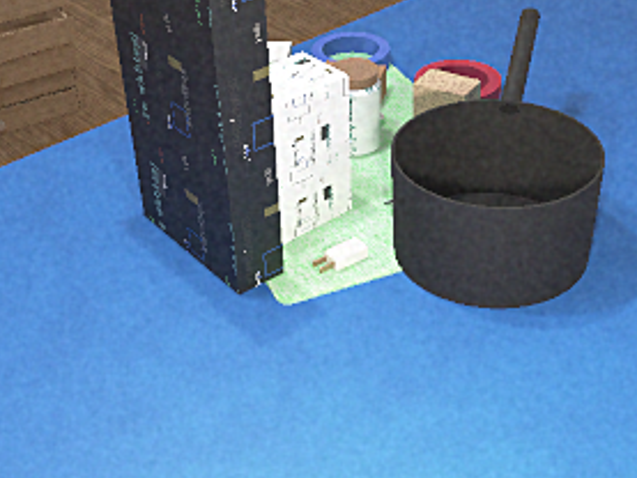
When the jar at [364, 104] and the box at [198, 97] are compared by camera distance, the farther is the jar.
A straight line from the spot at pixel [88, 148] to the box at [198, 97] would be 38.2 cm long.
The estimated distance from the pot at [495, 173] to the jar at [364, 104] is 16.6 cm.
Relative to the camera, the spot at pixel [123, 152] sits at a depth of 125.4 cm.
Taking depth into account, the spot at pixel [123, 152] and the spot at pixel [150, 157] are 20.2 cm apart.
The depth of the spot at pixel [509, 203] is 112.6 cm.
